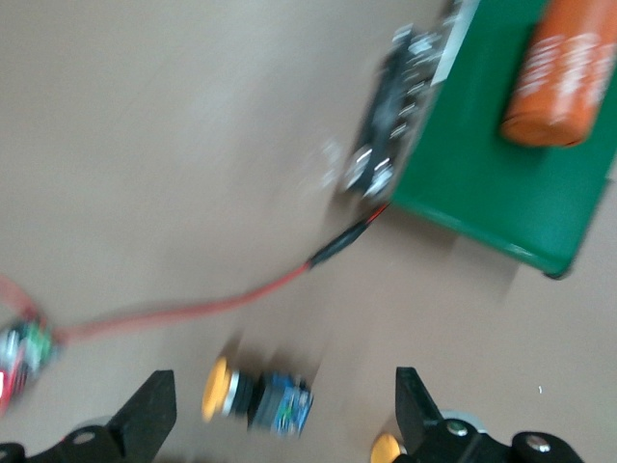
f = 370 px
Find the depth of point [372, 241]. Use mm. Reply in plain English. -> Maybe 308 mm.
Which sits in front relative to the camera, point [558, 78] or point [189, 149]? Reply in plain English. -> point [558, 78]
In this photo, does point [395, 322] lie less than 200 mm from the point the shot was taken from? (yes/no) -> no
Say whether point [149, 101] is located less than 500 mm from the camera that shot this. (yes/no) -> yes
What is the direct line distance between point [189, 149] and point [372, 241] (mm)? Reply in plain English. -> Roughly 159 mm in a straight line.
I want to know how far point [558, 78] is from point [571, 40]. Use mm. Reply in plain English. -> Roughly 25 mm in a straight line.
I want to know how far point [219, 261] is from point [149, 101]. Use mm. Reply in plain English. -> Roughly 124 mm in a straight line.
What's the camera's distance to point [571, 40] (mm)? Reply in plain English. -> Around 225 mm.
